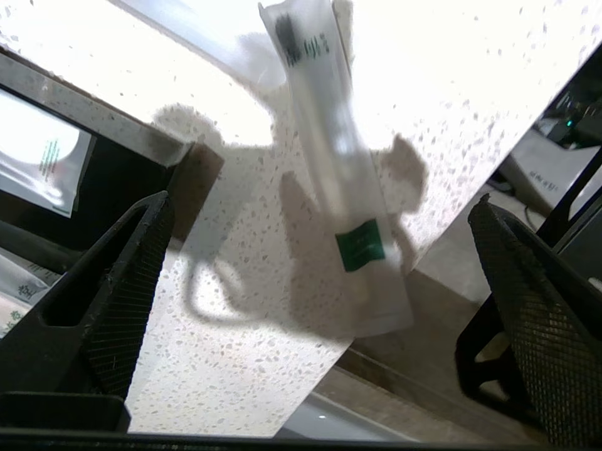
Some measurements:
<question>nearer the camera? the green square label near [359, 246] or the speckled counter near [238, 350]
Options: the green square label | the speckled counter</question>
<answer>the green square label</answer>
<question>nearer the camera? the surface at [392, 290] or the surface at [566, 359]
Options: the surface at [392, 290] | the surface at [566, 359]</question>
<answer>the surface at [566, 359]</answer>
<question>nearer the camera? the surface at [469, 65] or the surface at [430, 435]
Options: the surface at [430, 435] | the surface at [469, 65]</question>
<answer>the surface at [469, 65]</answer>
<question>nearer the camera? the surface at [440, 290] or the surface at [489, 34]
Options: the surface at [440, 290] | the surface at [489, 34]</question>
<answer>the surface at [489, 34]</answer>
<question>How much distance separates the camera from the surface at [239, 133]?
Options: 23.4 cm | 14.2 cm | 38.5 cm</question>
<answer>23.4 cm</answer>
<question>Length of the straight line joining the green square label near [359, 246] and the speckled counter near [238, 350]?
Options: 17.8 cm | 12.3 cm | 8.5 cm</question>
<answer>12.3 cm</answer>
